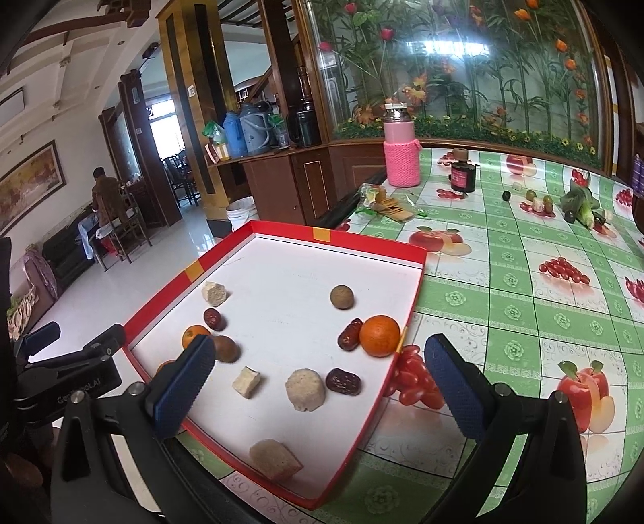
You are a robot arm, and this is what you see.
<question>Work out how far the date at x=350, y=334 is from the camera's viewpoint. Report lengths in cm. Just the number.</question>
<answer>19.5</answer>
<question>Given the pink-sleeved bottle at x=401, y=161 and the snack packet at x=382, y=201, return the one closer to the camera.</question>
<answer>snack packet</answer>
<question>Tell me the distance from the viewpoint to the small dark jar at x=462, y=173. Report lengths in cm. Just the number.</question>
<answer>42.2</answer>
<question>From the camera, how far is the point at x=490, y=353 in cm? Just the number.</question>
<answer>16.5</answer>
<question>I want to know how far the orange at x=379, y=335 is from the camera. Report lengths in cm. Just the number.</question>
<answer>17.6</answer>
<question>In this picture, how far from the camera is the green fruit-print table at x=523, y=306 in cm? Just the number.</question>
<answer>19.3</answer>
